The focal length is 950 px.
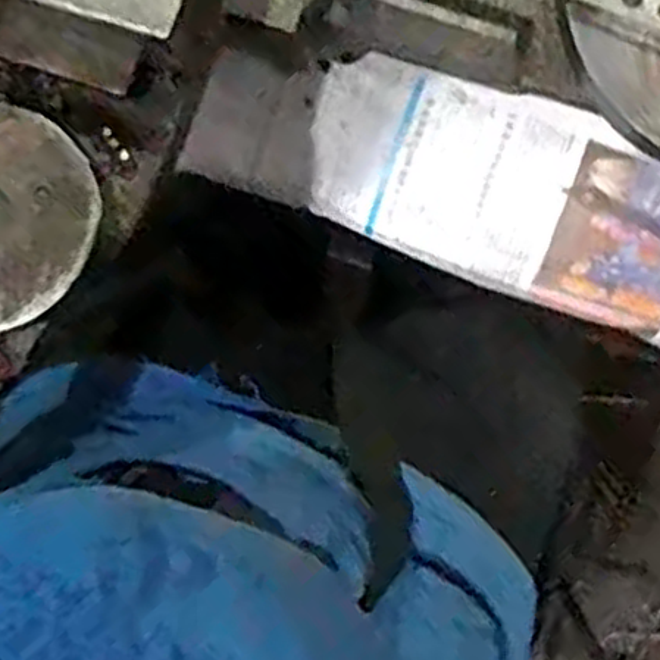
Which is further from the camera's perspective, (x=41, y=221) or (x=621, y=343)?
(x=621, y=343)

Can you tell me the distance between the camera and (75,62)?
1.464ft

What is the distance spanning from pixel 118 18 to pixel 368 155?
7.98 inches

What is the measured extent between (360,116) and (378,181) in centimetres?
4.1

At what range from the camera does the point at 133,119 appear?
1.487 feet

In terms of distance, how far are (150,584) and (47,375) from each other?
0.957 feet

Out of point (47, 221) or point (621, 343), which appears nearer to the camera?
point (47, 221)

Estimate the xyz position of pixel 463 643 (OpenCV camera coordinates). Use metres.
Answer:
(0.078, 0.177, 0.568)

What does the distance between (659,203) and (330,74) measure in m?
0.212

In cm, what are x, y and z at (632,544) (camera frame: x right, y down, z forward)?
(41.5, 29.1, 131.5)

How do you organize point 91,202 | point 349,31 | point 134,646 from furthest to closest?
point 349,31 → point 91,202 → point 134,646

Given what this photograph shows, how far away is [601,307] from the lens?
0.577 meters

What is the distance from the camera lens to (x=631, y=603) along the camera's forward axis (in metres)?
1.287

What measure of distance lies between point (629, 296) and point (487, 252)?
0.298 feet

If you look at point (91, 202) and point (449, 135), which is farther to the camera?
point (449, 135)

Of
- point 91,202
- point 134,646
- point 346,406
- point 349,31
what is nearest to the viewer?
point 134,646

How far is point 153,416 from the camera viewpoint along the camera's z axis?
1.947 ft

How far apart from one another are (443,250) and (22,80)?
0.263 meters

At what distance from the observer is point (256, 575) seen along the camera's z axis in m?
0.430

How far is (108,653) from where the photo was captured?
0.328 meters

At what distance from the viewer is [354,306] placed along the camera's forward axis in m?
0.643

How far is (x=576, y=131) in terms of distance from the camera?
547 millimetres

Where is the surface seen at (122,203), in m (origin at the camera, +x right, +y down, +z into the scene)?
(-0.099, -0.062, 0.467)
